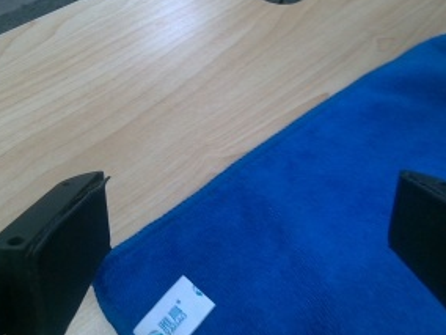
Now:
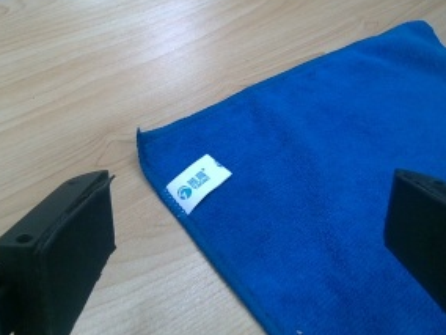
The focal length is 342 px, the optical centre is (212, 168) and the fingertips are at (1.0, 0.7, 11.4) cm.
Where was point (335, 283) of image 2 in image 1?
out of view
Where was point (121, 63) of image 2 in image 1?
[78, 142]
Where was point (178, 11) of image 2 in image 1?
[146, 55]
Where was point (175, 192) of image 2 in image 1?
out of view
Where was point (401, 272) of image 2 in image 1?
out of view
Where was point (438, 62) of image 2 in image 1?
out of view
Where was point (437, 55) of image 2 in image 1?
out of view
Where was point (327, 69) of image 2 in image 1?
[333, 121]
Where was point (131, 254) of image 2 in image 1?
out of view
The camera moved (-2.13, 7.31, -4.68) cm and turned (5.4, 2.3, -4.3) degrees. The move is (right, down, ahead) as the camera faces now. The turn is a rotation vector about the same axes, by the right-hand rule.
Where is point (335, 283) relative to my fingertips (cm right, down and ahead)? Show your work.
In image 1: out of view, so can't triangulate
Estimated depth ~ 17.0 cm
Right of the camera = (x - centre x) * depth / focal length = (335 - 212) * 17.0 / 342 = 6.1 cm
Down from the camera = (y - centre y) * depth / focal length = (283 - 168) * 17.0 / 342 = 5.7 cm
From the fingertips = (right, down, depth) - fingertips = (6.1, 5.7, 17.0) - (1.0, 0.7, 11.4) = (5.1, 5.0, 5.6) cm
Between the fingers? no
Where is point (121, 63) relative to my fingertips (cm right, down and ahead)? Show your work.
In image 1: (78, 142)
Lens distortion: small
Without the rotation = (78, 142) rotated by (-5.4, -2.3, 4.3) degrees = (64, 163)
Parallax in y = 163 - 63 = 100 px
Pixels from centre = 163 - 168 = -5 px
Depth = (focal length * move down - pixels from centre * move ahead) / parallax = (342 * 7.31 - (-5) * (-4.68)) / 100 = (2500.02 - 23.4) / 100 = 2476.62 / 100 = 24.8 cm
Right of the camera = (x - centre x) * depth / focal length = (121 - 212) * 24.8 / 342 = -6.6 cm
Down from the camera = (y - centre y) * depth / focal length = (63 - 168) * 24.8 / 342 = -7.6 cm
From the fingertips = (right, down, depth) - fingertips = (-6.6, -7.6, 24.8) - (1.0, 0.7, 11.4) = (-7.6, -8.3, 13.4) cm
Between the fingers? no
